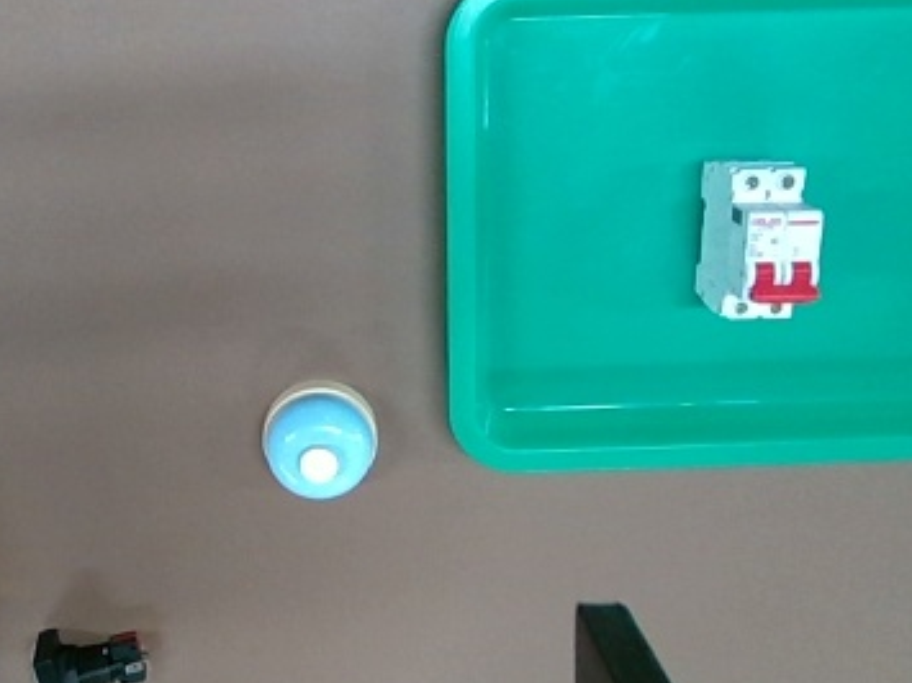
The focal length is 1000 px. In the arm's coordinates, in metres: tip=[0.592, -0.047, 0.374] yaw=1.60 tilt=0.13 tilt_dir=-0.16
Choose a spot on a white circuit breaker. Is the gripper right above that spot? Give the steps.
White circuit breaker: pixel (761, 232)
Going straight down, the gripper lands at: (337, 203)
Error right in the image ≈ 0.203 m
Error up in the image ≈ -0.004 m
Image right, in the arm's axes = (cos(yaw), sin(yaw)) = (cos(1.60), sin(1.60)) = (-0.029, 1.000)
Image up, in the arm's axes = (-sin(yaw), cos(yaw)) = (-1.000, -0.029)
Move = error right * image right + error up * image up = 0.203 * (-0.029, 1.000) + (-0.004) * (-1.000, -0.029) = (-0.002, 0.203) m
Target = tip + move = (0.592, -0.047) + (-0.002, 0.203) = (0.590, 0.156) m
Distance to move = sqrt((-0.002)^2 + 0.203^2) = 0.203 m
Lined up (within 0.02 m)? 0.203 >= 0.02, so no
